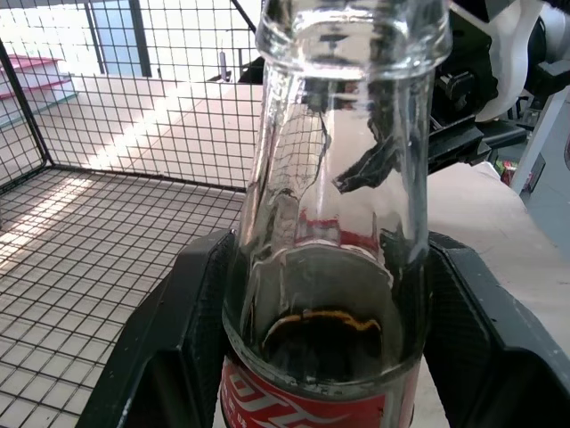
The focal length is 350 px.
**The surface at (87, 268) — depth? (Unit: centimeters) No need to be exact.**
Approximately 25 cm.

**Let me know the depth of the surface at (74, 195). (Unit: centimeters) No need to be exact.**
Approximately 33 cm.

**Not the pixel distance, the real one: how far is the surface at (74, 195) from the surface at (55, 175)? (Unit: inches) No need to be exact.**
Approximately 2 in.

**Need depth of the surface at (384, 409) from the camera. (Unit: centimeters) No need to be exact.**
Approximately 7 cm.

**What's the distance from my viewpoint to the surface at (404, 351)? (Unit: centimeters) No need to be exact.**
Approximately 7 cm.

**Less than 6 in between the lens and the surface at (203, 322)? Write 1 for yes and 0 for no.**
1

